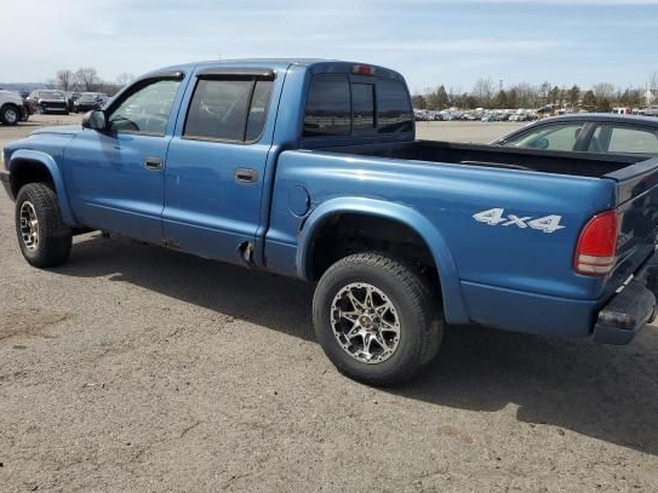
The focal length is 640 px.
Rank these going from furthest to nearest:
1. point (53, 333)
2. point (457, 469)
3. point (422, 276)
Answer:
1. point (53, 333)
2. point (422, 276)
3. point (457, 469)

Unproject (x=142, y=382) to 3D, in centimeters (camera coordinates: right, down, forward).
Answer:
(-109, 79, 376)

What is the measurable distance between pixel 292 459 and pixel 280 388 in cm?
74

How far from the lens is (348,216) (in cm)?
389

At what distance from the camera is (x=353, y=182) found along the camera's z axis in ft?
12.1

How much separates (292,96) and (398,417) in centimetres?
209

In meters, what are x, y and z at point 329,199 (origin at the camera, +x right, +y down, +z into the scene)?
(0.00, -0.28, 3.78)

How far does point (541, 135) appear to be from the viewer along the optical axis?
7.20m

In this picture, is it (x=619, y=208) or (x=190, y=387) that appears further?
(x=190, y=387)

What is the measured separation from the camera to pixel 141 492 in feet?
9.09

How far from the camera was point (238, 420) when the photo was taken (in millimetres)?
3379

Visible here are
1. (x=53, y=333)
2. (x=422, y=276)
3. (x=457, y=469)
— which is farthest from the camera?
(x=53, y=333)

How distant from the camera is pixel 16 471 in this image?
9.43 ft

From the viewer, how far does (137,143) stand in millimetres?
4867

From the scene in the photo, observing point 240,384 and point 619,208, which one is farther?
point 240,384

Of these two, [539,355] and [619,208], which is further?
[539,355]

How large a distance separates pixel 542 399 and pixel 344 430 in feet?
4.08

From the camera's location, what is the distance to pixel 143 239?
5.03 m

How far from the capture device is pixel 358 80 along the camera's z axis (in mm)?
4770

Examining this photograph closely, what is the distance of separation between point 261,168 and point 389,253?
998 millimetres

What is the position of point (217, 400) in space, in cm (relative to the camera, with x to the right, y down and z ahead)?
(-62, 85, 358)

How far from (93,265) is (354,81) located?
306 centimetres

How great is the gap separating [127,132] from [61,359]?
1881 millimetres
